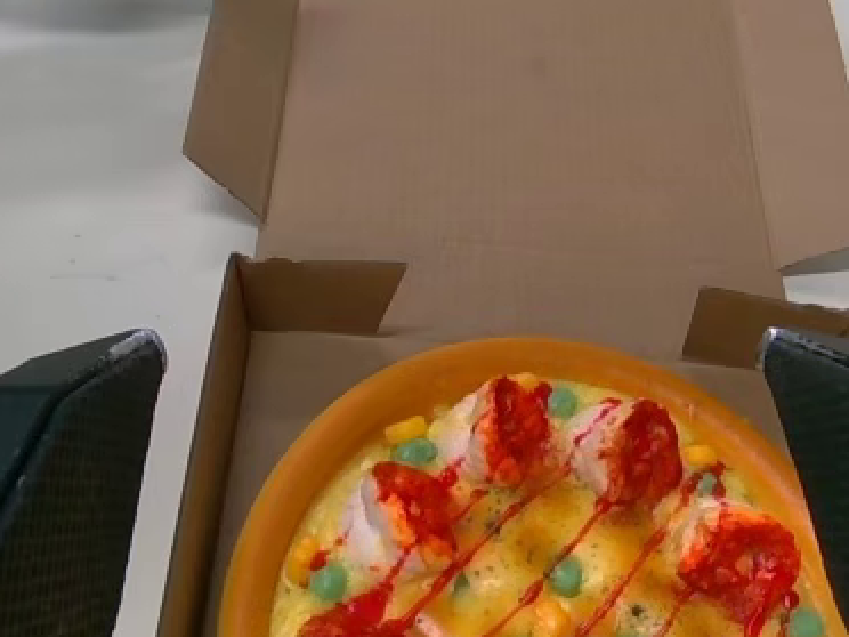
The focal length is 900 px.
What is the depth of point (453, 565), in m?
0.236
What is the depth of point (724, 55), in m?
0.382
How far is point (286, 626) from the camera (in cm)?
22.7
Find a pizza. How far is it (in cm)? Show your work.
Pixel: (546, 613)
Opposite edges: (277, 594), (813, 594)
Apparent size = 813 − 277 = 536 px
Actual size ≈ 14.4 cm
Distance from the camera = focal length × actual size / apparent size = 900 × 14.4 / 536 = 24.2 cm
